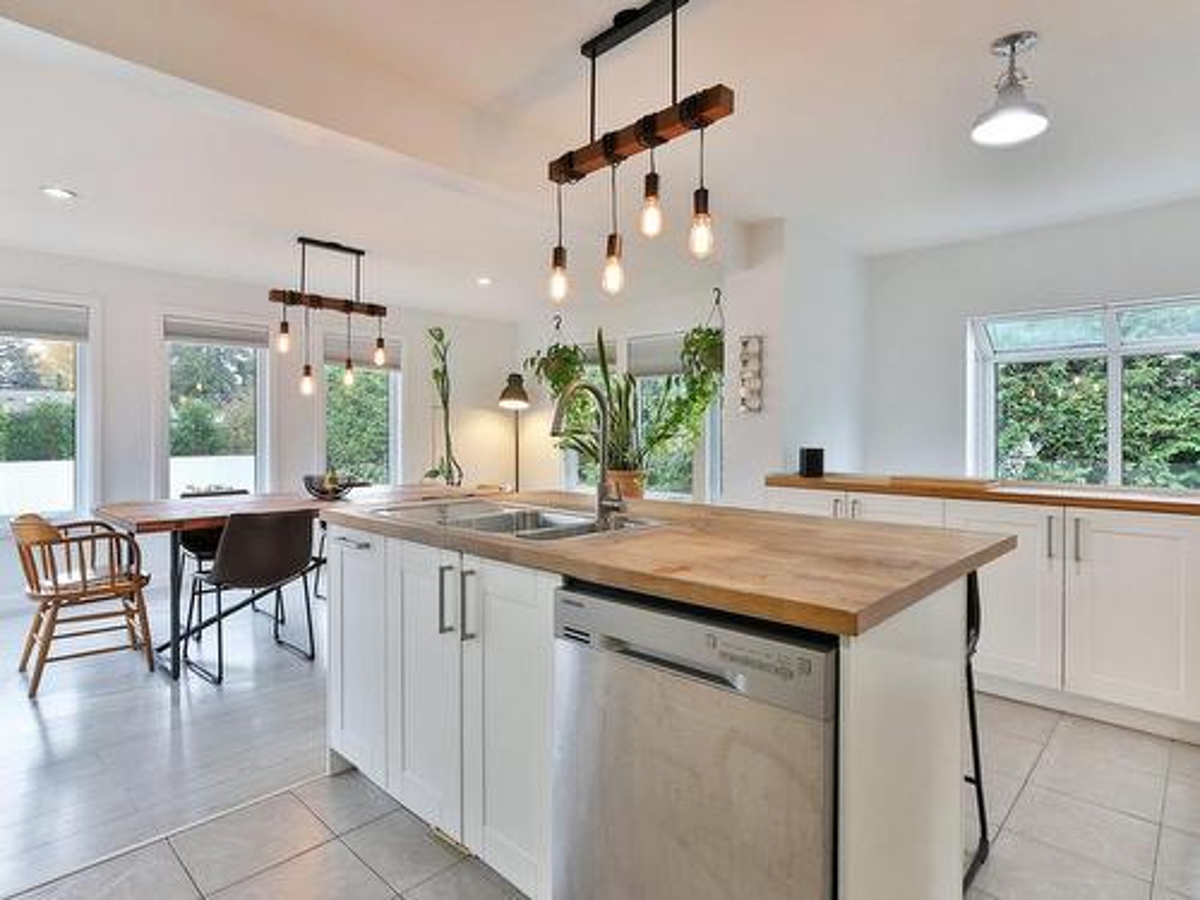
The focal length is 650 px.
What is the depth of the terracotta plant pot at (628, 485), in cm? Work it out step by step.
Edge pixels: (607, 483), (644, 483)
Physical span ≈ 21.2 cm
Span in pixels = 644 − 607 = 37 px
Depth = focal length × physical span / span in pixels = 650 × 21.2 / 37 = 372.4 cm
